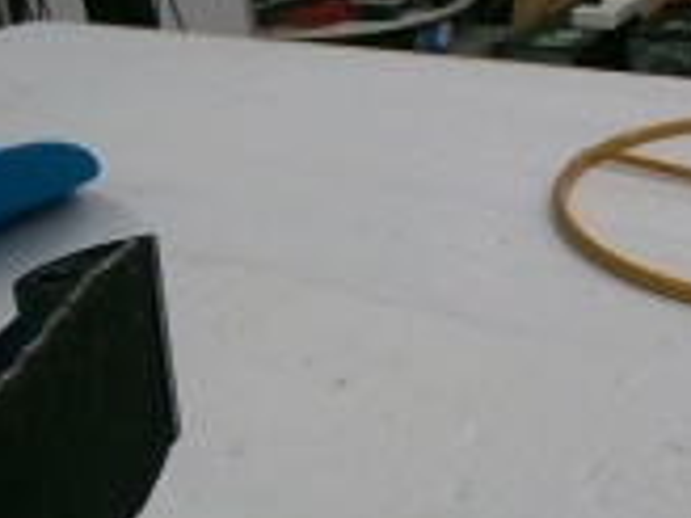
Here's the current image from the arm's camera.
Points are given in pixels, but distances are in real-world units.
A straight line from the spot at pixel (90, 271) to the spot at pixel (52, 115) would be 424 millimeters long.
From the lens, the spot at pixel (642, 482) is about 189 millimeters away.
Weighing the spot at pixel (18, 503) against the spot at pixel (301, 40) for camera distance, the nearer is the spot at pixel (18, 503).
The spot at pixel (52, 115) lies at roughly 490 millimeters from the camera.
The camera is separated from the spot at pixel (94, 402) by 89 millimeters.
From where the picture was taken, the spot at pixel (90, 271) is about 91 millimeters away.
